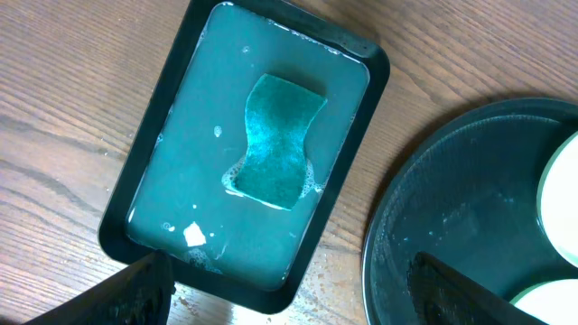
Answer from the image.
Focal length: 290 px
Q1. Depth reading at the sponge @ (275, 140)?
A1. Approx. 27.3 cm

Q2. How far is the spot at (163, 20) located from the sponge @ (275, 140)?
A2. Approx. 16.4 cm

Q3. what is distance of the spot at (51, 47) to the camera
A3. Approx. 27.9 cm

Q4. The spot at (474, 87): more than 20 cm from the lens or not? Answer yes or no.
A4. Yes

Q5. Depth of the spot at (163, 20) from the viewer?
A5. Approx. 28.7 cm

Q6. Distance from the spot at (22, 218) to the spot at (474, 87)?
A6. Approx. 48.7 cm

